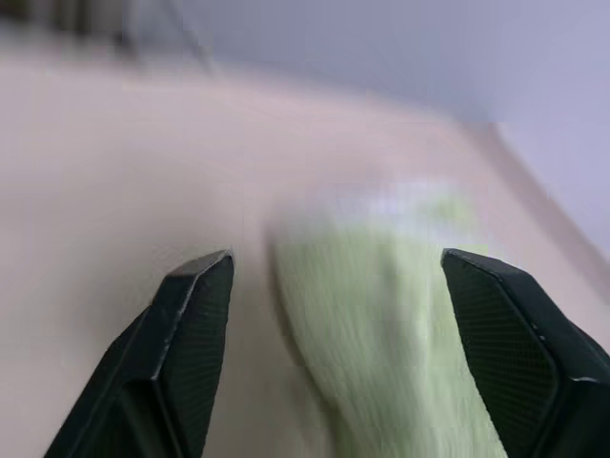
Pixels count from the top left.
> Depth estimate for the point at (166, 435), please. Use a full sentence.
In camera coordinates, the point at (166, 435) has a depth of 0.061 metres.
> Does the point at (201, 383) lie beyond 0.2 metres of the camera? True or false?
false
> From the camera's point of view, how much farther is the point at (221, 291) than the point at (519, 410)? Use a full sentence.
The depth gap between the point at (519, 410) and the farther point at (221, 291) is 0.024 metres.
> The point at (497, 262) — depth? Use a full sentence.
Looking through the camera, the point at (497, 262) is about 0.085 metres away.
> How far from the camera would you say the point at (553, 339) is? Use a full sentence.
The camera depth at the point at (553, 339) is 0.063 metres.
> What distance is the point at (509, 406) from the camera at? Use a full sentence.
The range from the camera to the point at (509, 406) is 0.069 metres.
